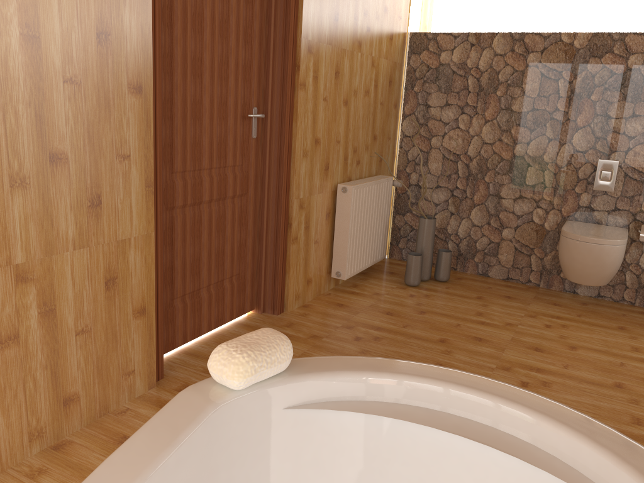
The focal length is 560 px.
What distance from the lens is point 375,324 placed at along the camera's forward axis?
311 centimetres

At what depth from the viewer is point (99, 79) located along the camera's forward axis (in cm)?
181

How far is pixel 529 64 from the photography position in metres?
3.71

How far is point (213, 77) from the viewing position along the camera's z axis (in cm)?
253

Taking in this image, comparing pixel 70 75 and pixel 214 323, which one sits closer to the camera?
pixel 70 75

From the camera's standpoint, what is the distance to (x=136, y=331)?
2153mm

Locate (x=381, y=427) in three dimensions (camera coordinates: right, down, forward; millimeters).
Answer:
(113, 355, 1062)

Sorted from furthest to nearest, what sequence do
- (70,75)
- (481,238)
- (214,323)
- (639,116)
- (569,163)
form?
1. (481,238)
2. (569,163)
3. (639,116)
4. (214,323)
5. (70,75)

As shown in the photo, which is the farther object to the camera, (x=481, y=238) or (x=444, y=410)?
(x=481, y=238)

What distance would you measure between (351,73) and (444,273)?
151 cm

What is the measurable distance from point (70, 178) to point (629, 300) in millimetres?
3468

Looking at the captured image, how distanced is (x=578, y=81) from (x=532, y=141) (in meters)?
0.46

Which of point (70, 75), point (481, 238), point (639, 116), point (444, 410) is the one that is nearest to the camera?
point (444, 410)

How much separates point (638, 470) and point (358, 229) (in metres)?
2.80

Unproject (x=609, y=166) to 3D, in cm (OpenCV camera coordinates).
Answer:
(185, -48, 359)

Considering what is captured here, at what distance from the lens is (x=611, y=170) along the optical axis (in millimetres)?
3582

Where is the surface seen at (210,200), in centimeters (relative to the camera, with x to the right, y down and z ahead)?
(-53, -20, 266)

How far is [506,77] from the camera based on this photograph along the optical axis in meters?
3.79

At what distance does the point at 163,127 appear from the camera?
2.31 meters

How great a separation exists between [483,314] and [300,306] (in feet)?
3.62

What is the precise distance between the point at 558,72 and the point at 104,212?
304 centimetres

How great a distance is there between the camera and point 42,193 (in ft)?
5.58

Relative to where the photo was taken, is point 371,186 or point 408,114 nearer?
point 371,186
